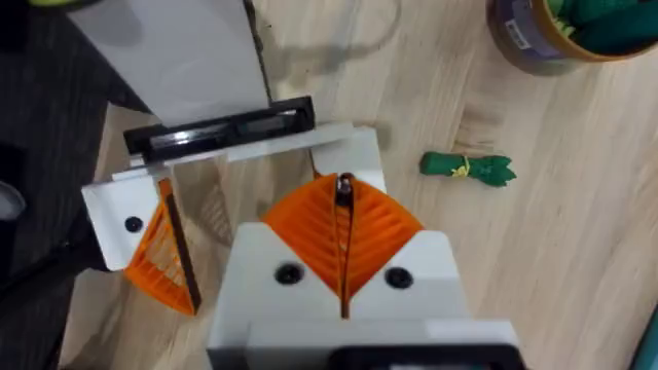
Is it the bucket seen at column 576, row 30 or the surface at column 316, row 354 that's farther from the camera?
That would be the bucket seen at column 576, row 30.
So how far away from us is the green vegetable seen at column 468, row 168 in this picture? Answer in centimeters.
Its depth is about 40.0 centimeters.
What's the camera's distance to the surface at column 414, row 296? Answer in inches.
5.0 inches.
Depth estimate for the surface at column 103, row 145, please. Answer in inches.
I'd estimate 15.0 inches.
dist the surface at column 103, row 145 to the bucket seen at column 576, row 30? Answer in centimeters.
49.7 centimeters or so.
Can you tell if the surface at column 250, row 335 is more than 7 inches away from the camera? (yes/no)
no
